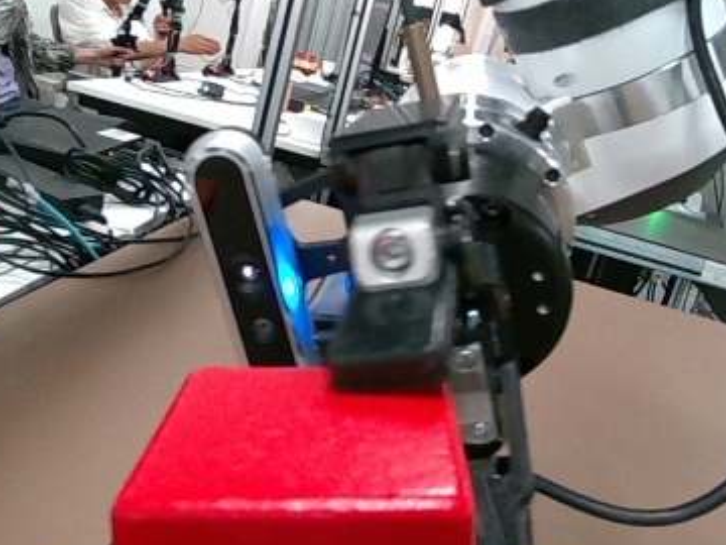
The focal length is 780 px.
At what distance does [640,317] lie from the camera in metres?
1.262

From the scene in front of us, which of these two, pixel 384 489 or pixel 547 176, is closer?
pixel 384 489

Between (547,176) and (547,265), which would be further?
(547,176)

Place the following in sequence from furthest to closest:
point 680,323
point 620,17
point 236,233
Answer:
1. point 680,323
2. point 620,17
3. point 236,233

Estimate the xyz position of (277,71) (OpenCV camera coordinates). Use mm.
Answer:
(-162, -378, 1452)

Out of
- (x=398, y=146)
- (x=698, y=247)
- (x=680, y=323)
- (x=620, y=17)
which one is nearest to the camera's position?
(x=398, y=146)

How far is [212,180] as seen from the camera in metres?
0.201

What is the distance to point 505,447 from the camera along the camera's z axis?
222 mm

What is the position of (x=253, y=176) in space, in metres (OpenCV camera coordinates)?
(-0.028, -0.025, 0.201)

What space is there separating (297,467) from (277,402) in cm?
2.0

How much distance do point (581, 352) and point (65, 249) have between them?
2.145 feet

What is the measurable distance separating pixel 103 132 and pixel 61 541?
0.923 metres

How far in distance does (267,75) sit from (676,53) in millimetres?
1229

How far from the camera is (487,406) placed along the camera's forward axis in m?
0.211

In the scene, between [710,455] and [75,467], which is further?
[710,455]

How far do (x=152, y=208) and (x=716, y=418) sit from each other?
31.96 inches

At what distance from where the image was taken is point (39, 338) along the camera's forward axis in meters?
0.700

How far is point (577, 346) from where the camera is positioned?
3.449 feet

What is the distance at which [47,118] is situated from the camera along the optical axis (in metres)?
1.216

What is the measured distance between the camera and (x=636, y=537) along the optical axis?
0.632 meters

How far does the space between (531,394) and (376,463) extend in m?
0.767

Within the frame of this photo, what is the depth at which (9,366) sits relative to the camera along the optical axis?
64.2 centimetres

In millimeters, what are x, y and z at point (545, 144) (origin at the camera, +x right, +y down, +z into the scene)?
(70, -50, 299)
